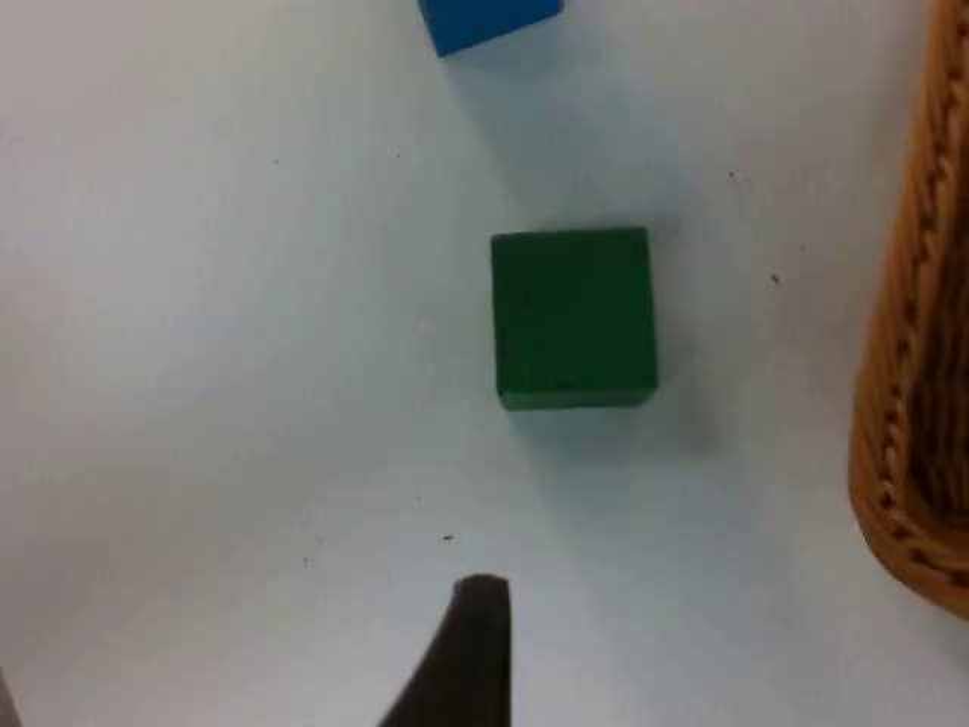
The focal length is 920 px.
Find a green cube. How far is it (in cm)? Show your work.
Location: (574, 317)
Endpoints: (494, 322), (655, 315)
Apparent size = sqrt((655 - 494)^2 + (322 - 315)^2) = 161 px
True size ≈ 4.8 cm
Distance from the camera = focal length * true size / apparent size = 920 * 4.8 / 161 = 27.4 cm
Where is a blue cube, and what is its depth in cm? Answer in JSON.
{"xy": [488, 23], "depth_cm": 33.0}
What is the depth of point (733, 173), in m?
0.329
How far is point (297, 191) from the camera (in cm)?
33.5
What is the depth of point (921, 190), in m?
0.260
